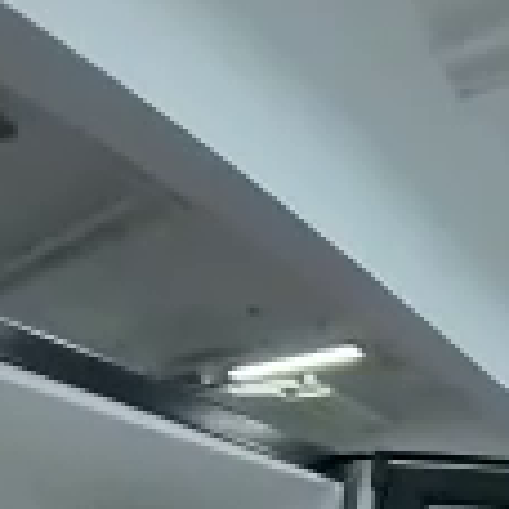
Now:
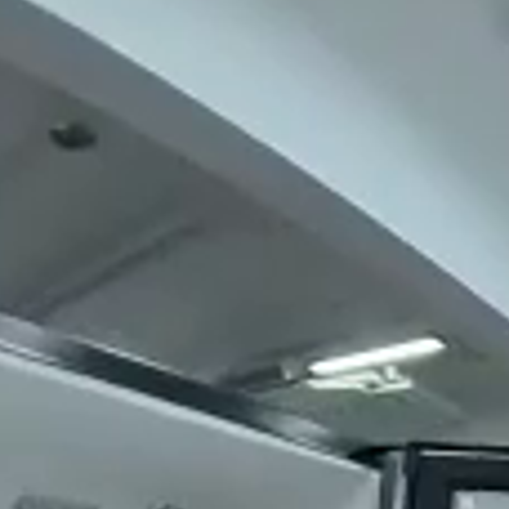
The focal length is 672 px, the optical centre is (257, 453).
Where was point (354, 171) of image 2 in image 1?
[285, 172]
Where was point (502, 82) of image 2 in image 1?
[433, 91]
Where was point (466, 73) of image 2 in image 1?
[398, 80]
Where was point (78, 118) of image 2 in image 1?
[1, 107]
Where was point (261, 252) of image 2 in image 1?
[183, 254]
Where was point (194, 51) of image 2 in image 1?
[126, 38]
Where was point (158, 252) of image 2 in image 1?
[78, 251]
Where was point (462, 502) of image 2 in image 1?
out of view
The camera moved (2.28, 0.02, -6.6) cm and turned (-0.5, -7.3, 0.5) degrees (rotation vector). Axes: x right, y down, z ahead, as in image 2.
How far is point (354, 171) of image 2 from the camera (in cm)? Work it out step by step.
Match in image 1: (285, 172)
Lens distortion: too large to triangulate
Estimated depth: about 197.8 cm
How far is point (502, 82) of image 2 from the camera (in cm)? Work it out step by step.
Match in image 1: (433, 91)
Lens distortion: too large to triangulate
Estimated depth: about 262.6 cm
